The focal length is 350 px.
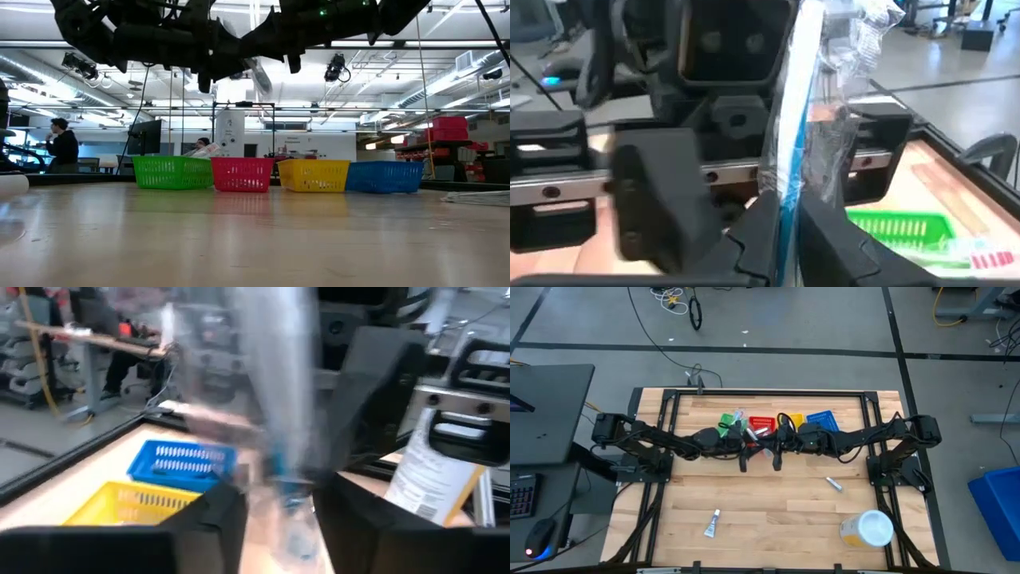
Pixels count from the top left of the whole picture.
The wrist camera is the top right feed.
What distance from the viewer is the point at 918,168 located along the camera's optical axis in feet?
1.717

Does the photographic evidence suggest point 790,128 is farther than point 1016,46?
No

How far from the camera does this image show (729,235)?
0.074m

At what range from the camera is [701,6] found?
0.129 m

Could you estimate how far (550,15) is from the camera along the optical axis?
11.045 feet

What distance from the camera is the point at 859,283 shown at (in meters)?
0.058

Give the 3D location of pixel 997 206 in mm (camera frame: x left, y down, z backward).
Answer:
(-295, 80, -446)

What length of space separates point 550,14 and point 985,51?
4.394 m

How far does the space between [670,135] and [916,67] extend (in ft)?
11.886

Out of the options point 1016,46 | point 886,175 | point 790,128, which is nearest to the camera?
point 790,128

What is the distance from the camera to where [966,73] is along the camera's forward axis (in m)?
3.133

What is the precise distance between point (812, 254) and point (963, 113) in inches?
110.19

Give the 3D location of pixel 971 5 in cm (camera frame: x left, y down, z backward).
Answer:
(-234.1, -155.4, -396.9)

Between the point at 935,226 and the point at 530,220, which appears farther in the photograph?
the point at 935,226

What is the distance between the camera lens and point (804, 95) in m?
0.104

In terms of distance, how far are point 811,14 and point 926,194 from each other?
42.9cm

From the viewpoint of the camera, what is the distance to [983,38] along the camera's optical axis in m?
3.578
